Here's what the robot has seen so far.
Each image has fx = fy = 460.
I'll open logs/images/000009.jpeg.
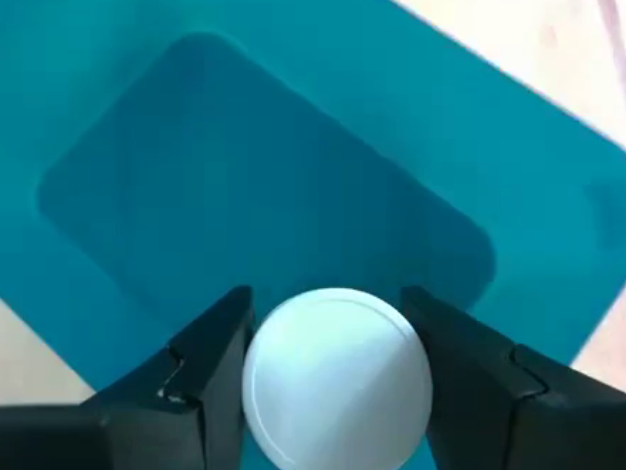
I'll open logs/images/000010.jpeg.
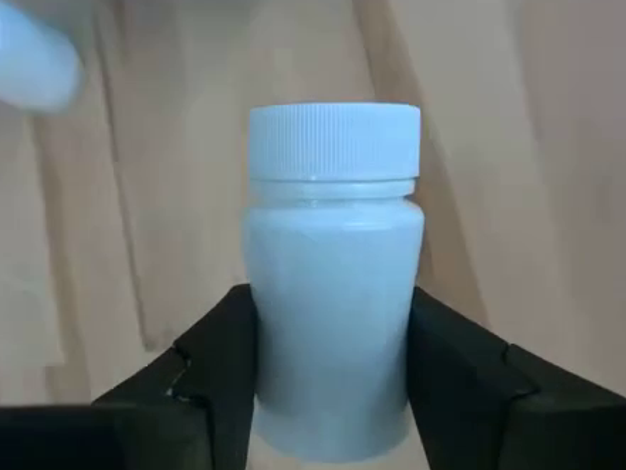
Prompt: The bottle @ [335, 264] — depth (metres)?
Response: 0.084 m.

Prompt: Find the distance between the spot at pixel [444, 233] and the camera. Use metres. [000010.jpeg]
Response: 0.178 m.

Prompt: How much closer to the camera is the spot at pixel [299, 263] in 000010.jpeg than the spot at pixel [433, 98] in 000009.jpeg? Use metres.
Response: 0.062 m.

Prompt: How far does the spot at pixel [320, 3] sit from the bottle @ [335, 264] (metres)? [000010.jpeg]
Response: 0.146 m.

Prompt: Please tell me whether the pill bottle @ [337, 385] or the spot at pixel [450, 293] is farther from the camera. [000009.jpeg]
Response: The spot at pixel [450, 293].

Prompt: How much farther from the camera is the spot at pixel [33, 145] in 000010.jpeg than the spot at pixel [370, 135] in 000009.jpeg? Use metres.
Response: 0.035 m.

